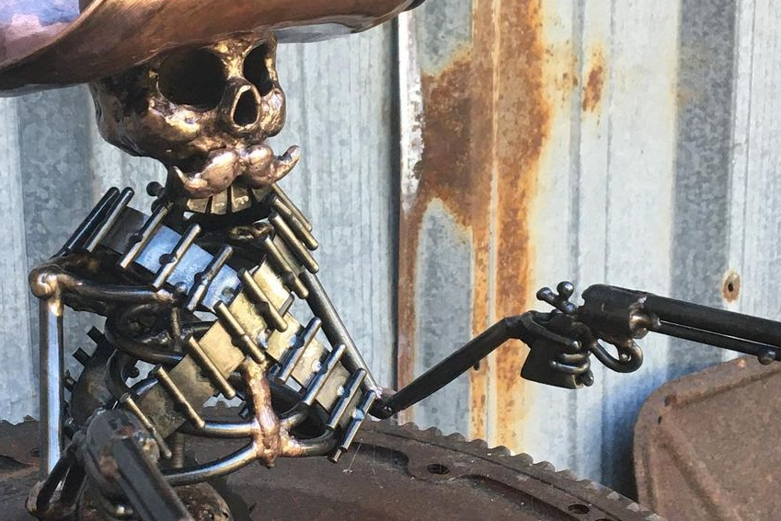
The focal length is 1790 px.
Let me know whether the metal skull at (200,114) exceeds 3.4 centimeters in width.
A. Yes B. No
A. Yes
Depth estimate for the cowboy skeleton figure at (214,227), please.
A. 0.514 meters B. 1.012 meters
A. 0.514 meters
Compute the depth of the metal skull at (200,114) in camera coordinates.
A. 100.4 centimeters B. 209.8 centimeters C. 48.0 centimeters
C. 48.0 centimeters
